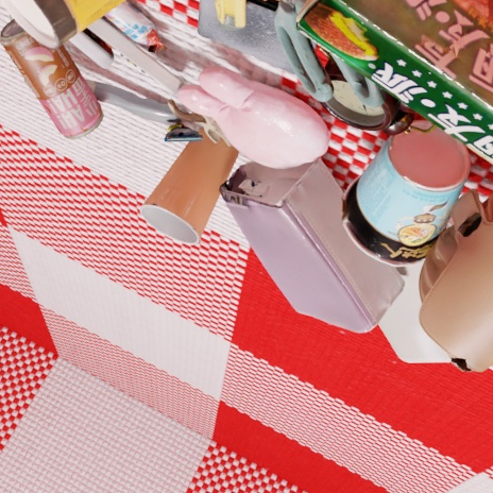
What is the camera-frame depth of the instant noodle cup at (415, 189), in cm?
93.1
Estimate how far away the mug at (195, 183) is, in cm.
114.3
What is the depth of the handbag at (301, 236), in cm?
110.9
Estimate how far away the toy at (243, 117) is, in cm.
101.0
